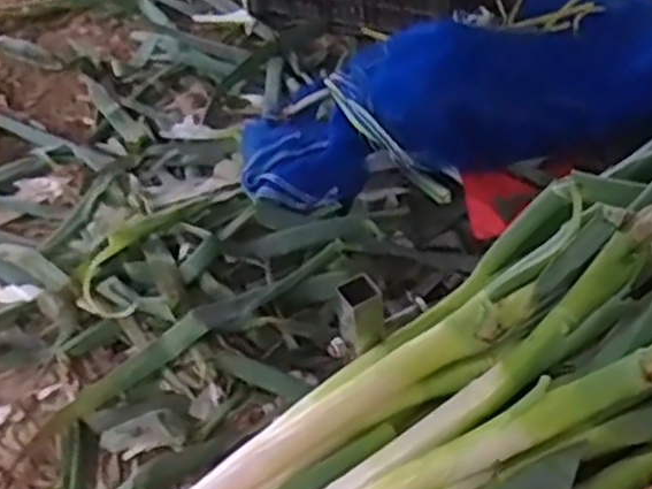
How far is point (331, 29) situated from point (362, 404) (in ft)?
3.986

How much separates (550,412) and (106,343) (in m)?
0.745

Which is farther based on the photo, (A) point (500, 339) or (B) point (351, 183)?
(B) point (351, 183)

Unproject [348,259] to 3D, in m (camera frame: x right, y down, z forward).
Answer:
(0.033, 0.021, 1.120)

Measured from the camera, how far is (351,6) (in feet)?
5.287

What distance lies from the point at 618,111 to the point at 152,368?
2.543ft

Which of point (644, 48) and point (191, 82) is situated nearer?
point (644, 48)

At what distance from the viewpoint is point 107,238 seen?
1181 mm

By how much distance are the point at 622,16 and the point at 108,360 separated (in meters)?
1.090

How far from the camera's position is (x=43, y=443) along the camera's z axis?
1.017m

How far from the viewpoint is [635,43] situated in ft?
4.574

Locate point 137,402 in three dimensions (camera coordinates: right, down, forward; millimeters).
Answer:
(-231, 197, 1042)

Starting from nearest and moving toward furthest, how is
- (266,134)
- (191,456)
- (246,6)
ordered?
(191,456) < (266,134) < (246,6)

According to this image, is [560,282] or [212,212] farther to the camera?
[212,212]

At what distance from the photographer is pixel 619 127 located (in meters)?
1.197

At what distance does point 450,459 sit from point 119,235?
0.787 meters

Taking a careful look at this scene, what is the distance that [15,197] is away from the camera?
4.473 feet

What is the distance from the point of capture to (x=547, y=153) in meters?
1.265

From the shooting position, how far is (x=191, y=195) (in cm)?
127.3

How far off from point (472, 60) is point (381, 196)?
0.297 m

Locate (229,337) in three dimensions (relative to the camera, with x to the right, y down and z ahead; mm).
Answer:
(-120, 119, 1055)

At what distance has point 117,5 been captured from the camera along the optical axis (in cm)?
179.1

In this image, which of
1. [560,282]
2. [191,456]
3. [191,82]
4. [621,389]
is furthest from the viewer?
[191,82]
